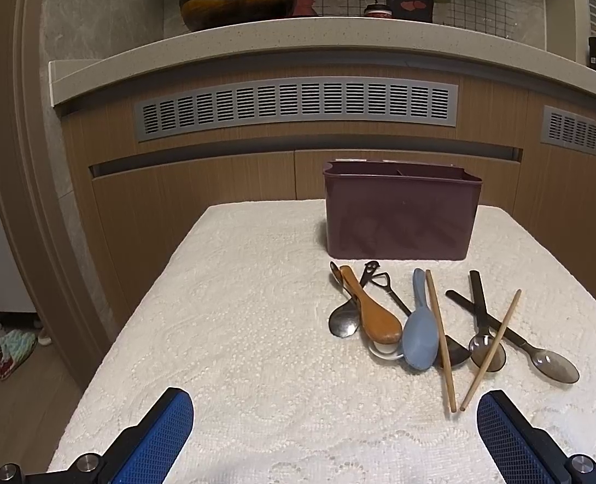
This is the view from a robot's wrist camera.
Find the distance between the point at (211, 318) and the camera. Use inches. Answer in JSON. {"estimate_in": 12.4}
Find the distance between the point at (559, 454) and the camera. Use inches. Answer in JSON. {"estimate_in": 2.0}
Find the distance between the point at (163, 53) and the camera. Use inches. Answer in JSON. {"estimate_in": 19.6}
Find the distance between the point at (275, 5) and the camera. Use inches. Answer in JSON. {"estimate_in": 25.7}
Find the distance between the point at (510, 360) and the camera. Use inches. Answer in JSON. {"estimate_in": 9.1}
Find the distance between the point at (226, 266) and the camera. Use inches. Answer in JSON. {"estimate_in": 16.0}
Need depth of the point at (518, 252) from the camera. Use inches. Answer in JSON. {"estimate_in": 16.0}
